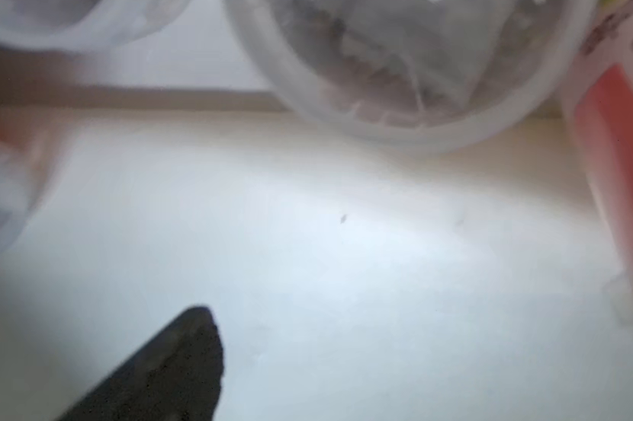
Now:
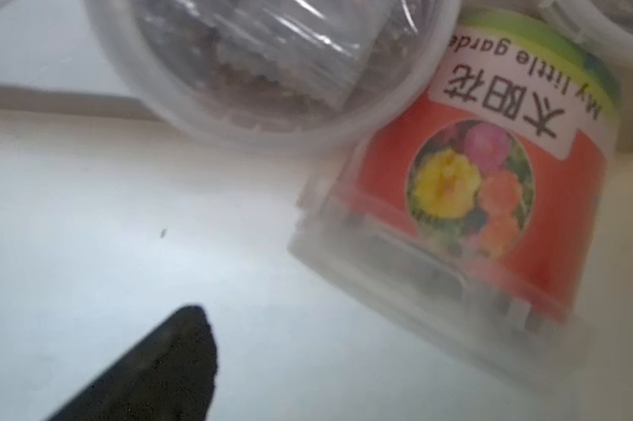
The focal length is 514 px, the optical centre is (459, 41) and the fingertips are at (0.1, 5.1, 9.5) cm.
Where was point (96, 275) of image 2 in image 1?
[294, 254]
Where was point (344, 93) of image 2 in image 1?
[468, 88]
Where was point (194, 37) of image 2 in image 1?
[323, 30]
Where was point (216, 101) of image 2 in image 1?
[344, 95]
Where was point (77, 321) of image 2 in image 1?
[283, 296]
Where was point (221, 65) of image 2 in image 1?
[346, 57]
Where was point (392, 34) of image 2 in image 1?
[520, 23]
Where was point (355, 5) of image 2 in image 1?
out of view
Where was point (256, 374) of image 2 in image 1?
[440, 360]
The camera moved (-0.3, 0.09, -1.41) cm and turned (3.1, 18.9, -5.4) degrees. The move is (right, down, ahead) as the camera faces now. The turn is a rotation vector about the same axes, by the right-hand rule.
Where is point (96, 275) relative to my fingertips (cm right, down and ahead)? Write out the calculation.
Same point in image 1: (294, 254)
Lens distortion: small
Without the rotation = (294, 254) rotated by (-3.1, -18.9, 5.4) degrees = (40, 305)
Parallax in x = 40 - 96 = -56 px
Pixels from centre = 40 - 459 = -419 px
Depth = (focal length × move right - pixels from centre × move ahead) / parallax = (514 × (-0.3) - (-419) × (-1.41)) / (-56) = (-154.2 - 590.79) / (-56) = -744.99 / (-56) = 13.3 cm
Right of the camera ≈ -9.4 cm
Down from the camera ≈ 5.7 cm
From the fingertips = (right, down, depth) - fingertips = (-9.4, 5.7, 13.3) - (0.1, 5.1, 9.5) = (-9.5, 0.6, 3.8) cm
If I closed now, would that point be between the fingertips? no
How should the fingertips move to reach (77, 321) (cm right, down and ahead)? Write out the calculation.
Same point in image 1: (283, 296)
Lens distortion: small
Without the rotation = (283, 296) rotated by (-3.1, -18.9, 5.4) degrees = (16, 359)
Parallax in x = 16 - 77 = -61 px
Pixels from centre = 16 - 459 = -443 px
Depth = (focal length × move right - pixels from centre × move ahead) / parallax = (514 × (-0.3) - (-443) × (-1.41)) / (-61) = (-154.2 - 624.63) / (-61) = -778.83 / (-61) = 12.8 cm
Right of the camera ≈ -9.6 cm
Down from the camera ≈ 6.5 cm
From the fingertips = (right, down, depth) - fingertips = (-9.6, 6.5, 12.8) - (0.1, 5.1, 9.5) = (-9.7, 1.4, 3.3) cm
If I closed now, would that point be between the fingertips? no
